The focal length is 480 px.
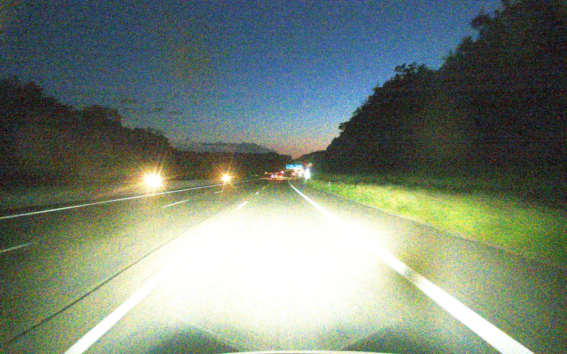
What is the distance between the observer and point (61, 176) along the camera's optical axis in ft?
238

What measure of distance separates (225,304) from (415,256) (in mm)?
4814

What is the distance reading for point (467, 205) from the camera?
1414cm

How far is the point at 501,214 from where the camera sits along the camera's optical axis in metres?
12.1

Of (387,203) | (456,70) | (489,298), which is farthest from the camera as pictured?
(456,70)

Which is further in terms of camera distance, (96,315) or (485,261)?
(485,261)

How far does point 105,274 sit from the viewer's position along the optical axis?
7353 mm

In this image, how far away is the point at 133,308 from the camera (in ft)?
18.3

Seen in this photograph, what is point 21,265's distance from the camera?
26.1ft

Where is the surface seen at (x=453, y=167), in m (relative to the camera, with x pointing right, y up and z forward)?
(9.52, 0.35, 27.38)

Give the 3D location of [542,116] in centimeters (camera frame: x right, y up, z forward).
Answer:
(1576, 339, 2949)

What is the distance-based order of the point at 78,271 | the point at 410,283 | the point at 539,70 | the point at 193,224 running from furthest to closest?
the point at 539,70, the point at 193,224, the point at 78,271, the point at 410,283

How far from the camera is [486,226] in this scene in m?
12.2

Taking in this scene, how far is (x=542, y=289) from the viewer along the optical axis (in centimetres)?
669

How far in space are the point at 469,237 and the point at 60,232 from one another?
10625 millimetres

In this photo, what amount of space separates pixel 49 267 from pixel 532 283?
24.9 ft

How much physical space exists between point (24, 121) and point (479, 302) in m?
64.9

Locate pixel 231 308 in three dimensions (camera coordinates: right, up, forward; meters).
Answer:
(-0.67, -1.50, 5.59)

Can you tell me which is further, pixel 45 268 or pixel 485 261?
pixel 485 261

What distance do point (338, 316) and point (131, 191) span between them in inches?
1298

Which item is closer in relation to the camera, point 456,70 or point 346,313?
point 346,313

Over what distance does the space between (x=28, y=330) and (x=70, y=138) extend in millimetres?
82625

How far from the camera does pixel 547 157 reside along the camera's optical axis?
17717 mm
